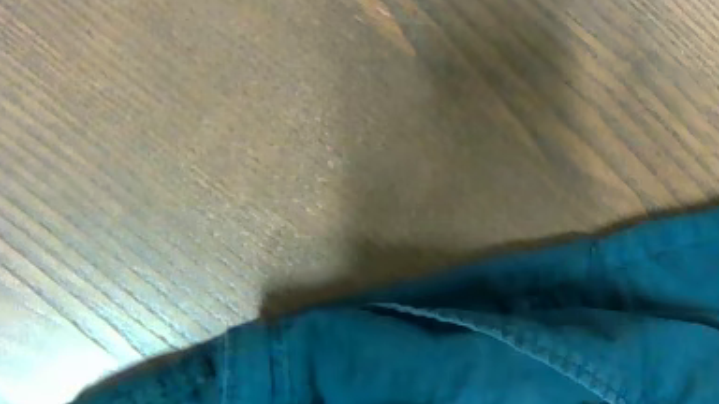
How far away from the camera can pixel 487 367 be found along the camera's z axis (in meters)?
0.240

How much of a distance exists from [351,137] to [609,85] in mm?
136

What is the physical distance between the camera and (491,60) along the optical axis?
294mm

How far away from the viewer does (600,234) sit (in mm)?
289

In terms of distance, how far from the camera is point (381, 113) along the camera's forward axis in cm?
28.2

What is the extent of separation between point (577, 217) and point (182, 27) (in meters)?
0.200

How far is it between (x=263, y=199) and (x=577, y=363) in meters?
0.150

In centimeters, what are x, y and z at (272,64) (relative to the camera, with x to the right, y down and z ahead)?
(-3.7, -6.0, 27.9)

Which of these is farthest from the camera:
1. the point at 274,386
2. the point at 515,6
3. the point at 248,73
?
the point at 515,6

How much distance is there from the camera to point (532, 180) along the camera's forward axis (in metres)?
0.288

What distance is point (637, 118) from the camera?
0.989 feet

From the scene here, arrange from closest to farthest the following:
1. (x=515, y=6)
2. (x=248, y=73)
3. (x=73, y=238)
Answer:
1. (x=73, y=238)
2. (x=248, y=73)
3. (x=515, y=6)

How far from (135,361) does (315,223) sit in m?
0.092

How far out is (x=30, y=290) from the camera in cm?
25.0

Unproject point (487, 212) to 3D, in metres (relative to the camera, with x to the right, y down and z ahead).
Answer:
(0.061, 0.005, 0.282)

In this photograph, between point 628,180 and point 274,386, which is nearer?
point 274,386

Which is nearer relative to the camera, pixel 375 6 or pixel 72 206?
pixel 72 206

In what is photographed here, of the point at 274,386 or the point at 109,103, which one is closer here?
the point at 274,386

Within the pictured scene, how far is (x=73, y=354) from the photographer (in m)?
0.249

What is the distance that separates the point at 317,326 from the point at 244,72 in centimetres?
11.7

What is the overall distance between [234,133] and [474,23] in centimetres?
12.5

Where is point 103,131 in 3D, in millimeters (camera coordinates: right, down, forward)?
(-104, -28, 264)

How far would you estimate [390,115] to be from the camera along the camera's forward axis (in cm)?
28.3
